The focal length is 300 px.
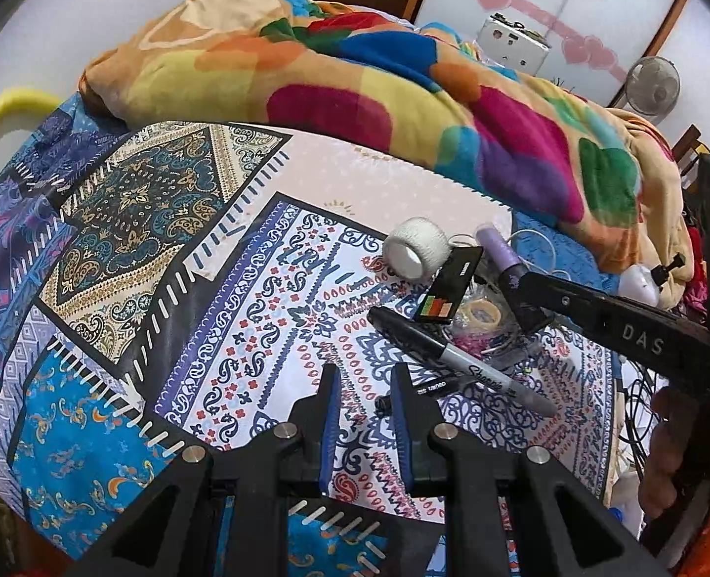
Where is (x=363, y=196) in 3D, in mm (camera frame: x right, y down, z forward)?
(7, -73, 233)

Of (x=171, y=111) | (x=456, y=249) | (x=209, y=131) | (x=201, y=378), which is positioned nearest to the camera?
(x=201, y=378)

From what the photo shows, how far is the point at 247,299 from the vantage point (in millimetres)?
173

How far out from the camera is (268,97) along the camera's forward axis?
274 mm

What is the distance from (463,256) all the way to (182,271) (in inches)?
7.68

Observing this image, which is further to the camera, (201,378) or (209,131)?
(209,131)

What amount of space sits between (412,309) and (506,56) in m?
1.661

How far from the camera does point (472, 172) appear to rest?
0.990 feet

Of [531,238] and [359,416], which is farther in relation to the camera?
[531,238]

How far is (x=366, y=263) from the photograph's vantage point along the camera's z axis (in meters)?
0.202

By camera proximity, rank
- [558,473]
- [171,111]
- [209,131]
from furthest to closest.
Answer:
[171,111]
[209,131]
[558,473]

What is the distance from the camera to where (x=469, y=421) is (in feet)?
0.530

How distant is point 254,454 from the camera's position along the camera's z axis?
6.5cm

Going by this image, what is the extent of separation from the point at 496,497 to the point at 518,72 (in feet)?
1.840

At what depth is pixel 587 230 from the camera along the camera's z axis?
0.294 metres

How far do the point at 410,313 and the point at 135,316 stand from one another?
0.178 m

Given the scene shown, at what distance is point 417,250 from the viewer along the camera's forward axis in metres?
0.173

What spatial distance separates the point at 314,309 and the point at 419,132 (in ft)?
0.765

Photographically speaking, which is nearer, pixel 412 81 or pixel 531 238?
pixel 531 238

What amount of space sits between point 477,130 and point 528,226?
0.129m

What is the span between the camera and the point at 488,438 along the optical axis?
0.157 meters

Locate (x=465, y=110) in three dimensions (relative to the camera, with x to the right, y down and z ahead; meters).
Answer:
(0.130, -0.215, 0.301)

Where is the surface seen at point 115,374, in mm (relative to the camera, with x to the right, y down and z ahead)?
(-143, 49, 133)
